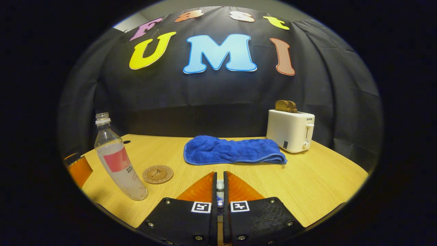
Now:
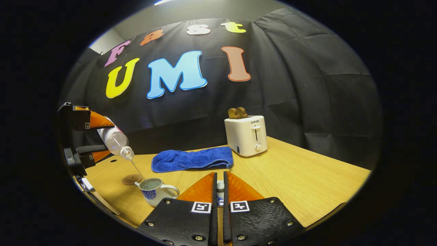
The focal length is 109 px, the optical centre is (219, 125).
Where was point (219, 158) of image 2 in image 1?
[274, 152]
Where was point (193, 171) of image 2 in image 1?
[242, 165]
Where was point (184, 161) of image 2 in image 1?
[230, 152]
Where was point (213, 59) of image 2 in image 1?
[262, 47]
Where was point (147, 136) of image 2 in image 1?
[175, 116]
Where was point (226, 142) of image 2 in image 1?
[264, 134]
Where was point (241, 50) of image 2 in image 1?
[288, 45]
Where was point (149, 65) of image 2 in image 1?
[189, 40]
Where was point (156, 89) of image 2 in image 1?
[196, 64]
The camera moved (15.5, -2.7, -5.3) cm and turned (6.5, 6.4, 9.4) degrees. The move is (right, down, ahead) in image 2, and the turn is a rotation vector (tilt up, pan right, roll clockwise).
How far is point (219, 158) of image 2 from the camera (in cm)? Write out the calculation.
In image 1: (274, 152)
Lens distortion: too large to triangulate
Depth ~ 36.7 cm
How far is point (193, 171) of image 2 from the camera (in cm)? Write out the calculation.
In image 1: (242, 165)
Lens distortion: too large to triangulate
Depth ~ 35.7 cm
